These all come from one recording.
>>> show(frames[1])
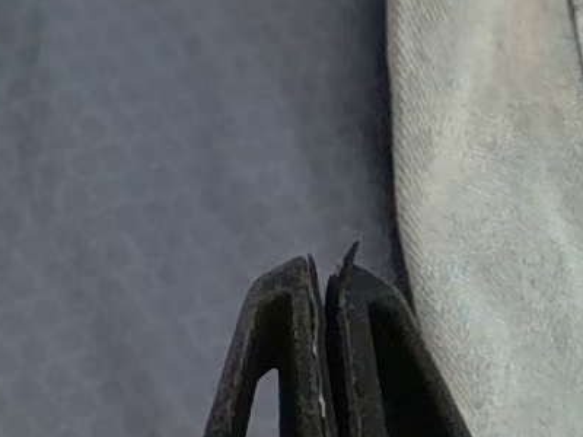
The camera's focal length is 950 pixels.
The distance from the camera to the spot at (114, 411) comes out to 221mm.
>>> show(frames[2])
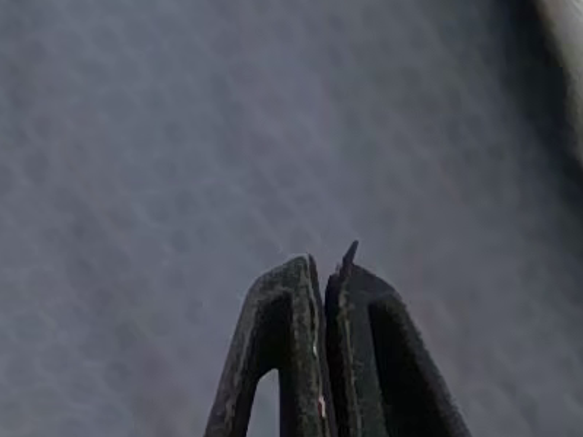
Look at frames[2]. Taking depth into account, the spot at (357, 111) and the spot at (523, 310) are 62mm apart.
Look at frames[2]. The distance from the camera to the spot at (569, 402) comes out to 229mm.
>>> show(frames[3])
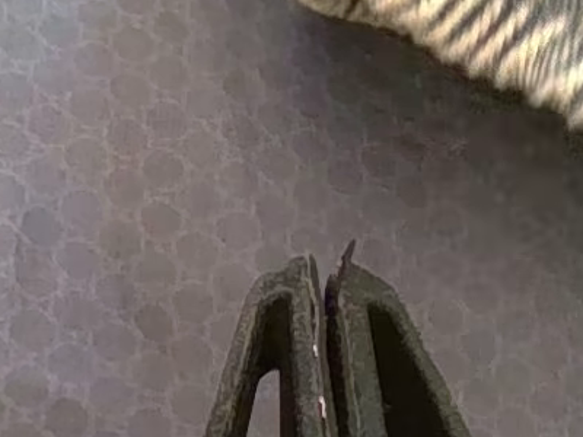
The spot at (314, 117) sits 175mm from the camera.
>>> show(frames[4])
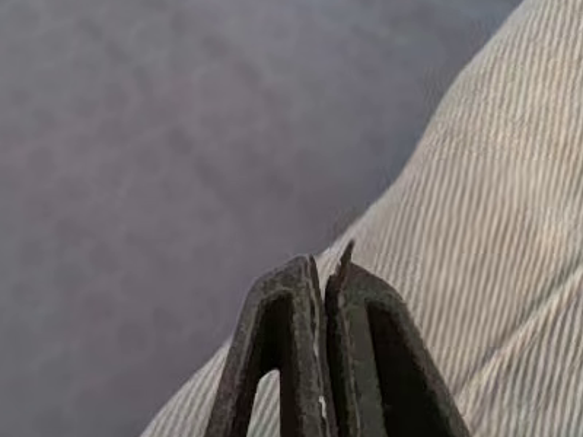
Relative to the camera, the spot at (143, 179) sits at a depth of 170mm.
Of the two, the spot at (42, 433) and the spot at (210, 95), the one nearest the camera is the spot at (42, 433).
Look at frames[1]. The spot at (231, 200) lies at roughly 240mm from the camera.
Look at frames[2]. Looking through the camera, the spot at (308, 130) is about 219mm away.
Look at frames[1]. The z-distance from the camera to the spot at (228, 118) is 245mm.
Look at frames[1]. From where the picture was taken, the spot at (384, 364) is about 111mm away.
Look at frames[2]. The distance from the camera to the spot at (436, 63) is 233mm.
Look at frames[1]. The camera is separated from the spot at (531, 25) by 282mm.
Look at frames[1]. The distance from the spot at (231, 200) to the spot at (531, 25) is 105mm.
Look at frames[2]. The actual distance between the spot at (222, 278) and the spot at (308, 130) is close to 40mm.
